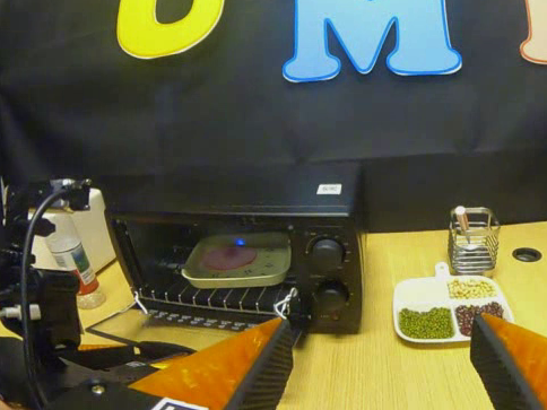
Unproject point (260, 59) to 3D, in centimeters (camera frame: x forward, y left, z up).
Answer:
(64.7, 3.8, 31.2)

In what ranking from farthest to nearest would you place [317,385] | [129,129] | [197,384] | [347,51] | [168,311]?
[129,129] → [347,51] → [168,311] → [317,385] → [197,384]

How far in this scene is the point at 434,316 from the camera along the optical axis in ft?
1.325

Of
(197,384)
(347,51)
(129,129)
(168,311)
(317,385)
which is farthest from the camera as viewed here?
(129,129)

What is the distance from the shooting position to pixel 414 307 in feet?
1.415

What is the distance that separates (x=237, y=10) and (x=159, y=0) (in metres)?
0.207

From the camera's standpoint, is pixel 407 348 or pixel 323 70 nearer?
pixel 407 348

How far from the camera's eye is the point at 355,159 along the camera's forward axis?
661 millimetres

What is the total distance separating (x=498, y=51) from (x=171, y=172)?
73.1 centimetres

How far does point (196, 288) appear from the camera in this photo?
1.552 ft

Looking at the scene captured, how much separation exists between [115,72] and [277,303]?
0.688 meters

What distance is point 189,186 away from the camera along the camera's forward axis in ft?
1.757

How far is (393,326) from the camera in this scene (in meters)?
0.418

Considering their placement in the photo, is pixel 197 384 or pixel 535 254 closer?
pixel 197 384

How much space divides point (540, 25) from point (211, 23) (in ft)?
2.188

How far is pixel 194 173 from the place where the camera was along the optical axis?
0.763 metres

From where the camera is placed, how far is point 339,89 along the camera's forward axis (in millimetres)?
627

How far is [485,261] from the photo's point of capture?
473 mm

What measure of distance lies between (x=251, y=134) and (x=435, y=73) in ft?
1.235

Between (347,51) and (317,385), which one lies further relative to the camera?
(347,51)

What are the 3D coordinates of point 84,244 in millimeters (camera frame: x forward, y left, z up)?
(615, 365, -89)

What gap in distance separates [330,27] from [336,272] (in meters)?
0.502

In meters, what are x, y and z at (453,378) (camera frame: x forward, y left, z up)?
(0.306, -0.172, -0.215)
